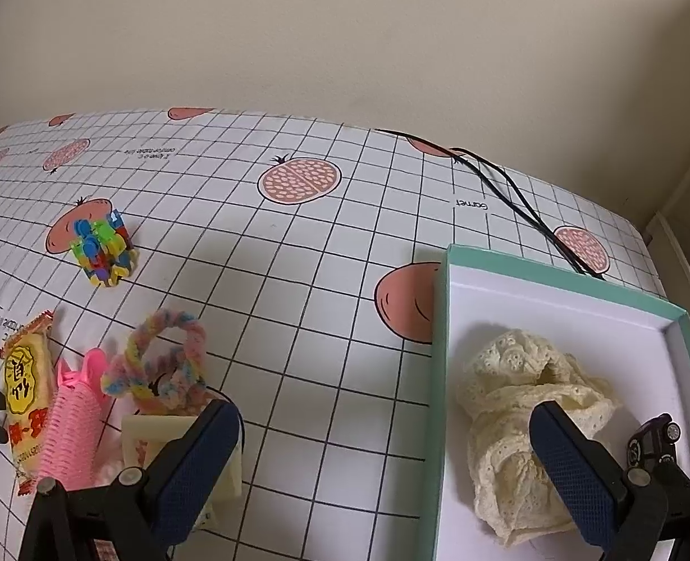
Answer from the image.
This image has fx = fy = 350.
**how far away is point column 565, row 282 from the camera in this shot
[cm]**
19.7 centimeters

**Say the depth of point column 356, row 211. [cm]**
25.4 centimeters

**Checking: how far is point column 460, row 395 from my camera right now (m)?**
0.158 meters

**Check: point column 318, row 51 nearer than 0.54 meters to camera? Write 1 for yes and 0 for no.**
1

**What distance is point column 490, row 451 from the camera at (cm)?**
12.1 centimeters

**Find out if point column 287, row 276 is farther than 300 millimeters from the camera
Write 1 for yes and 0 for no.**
0

